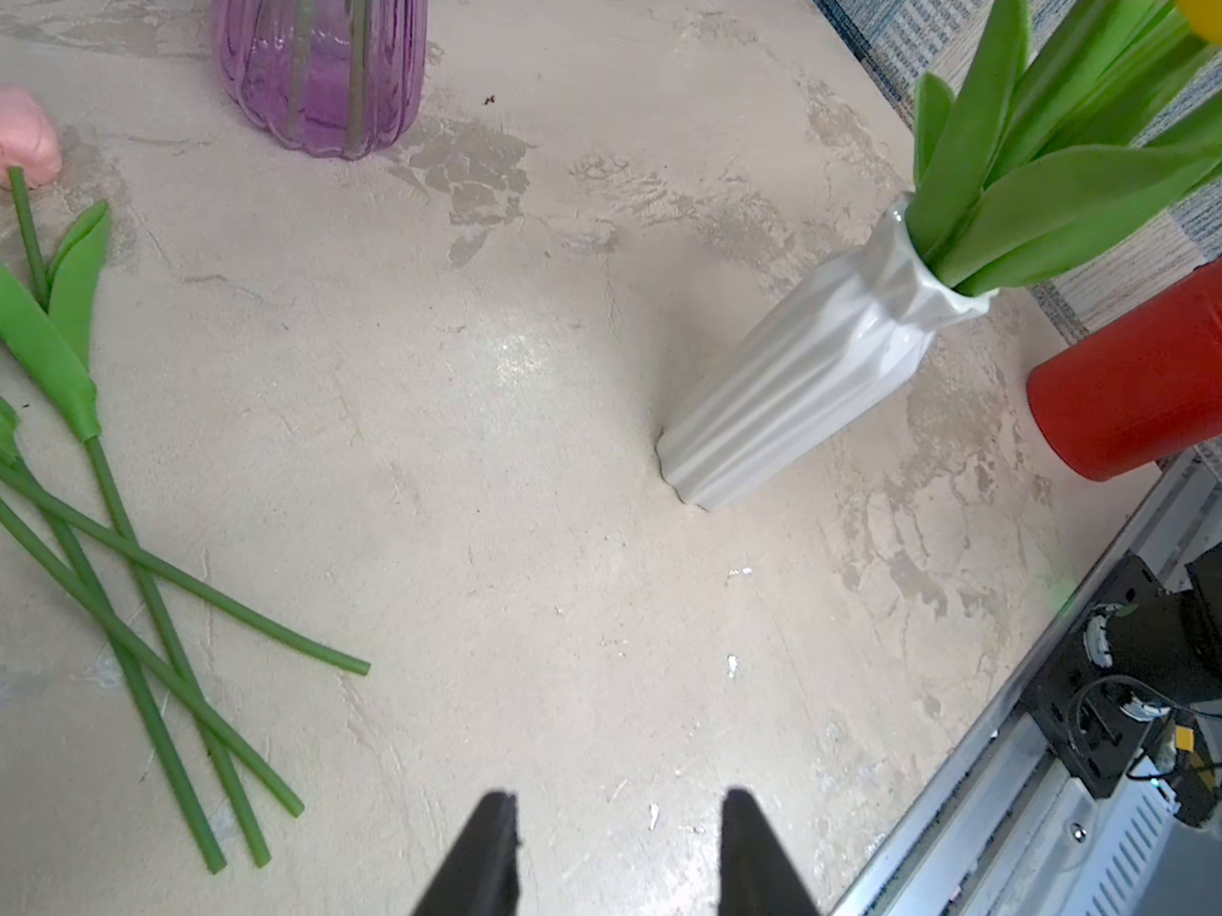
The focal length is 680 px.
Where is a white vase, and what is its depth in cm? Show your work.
Location: (833, 350)
Endpoints: (766, 315), (856, 417)
Span in pixels = sqrt((856 - 766)^2 + (417 - 315)^2) = 136 px
True span: about 5.7 cm
Depth = focal length * true span / span in pixels = 680 * 5.7 / 136 = 28.5 cm
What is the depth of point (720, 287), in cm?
47.2
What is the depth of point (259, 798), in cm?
24.8
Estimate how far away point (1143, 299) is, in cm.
65.7
